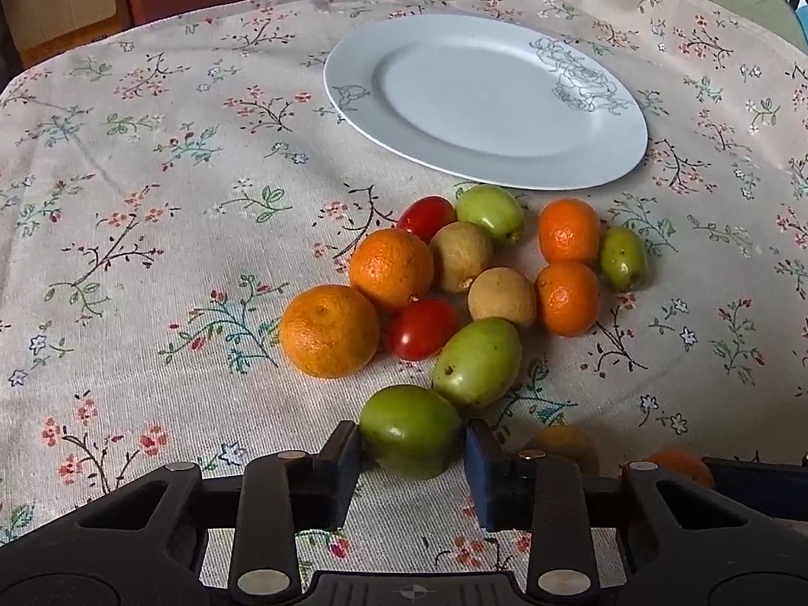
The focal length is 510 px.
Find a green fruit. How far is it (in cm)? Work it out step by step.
Location: (410, 429)
Edges: (397, 474), (422, 388)
Size in the image = sqrt((422 - 397)^2 + (474 - 388)^2) = 90 px
True size ≈ 2.7 cm
Depth = focal length * true size / size in the image = 510 * 2.7 / 90 = 15.3 cm
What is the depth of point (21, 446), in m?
0.147
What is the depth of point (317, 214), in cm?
23.0
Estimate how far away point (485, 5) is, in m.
0.404
